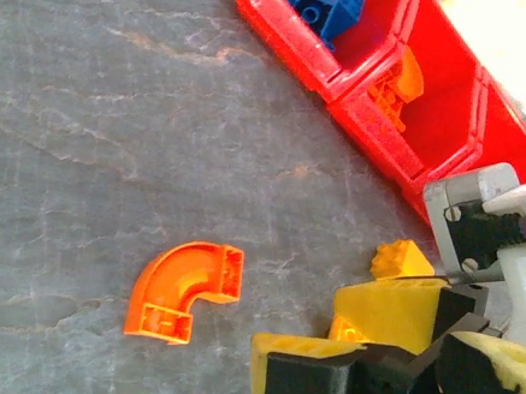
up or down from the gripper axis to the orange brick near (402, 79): Down
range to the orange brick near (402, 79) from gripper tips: 43.9 centimetres
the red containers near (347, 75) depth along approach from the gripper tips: 32.0 centimetres
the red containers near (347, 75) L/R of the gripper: Right
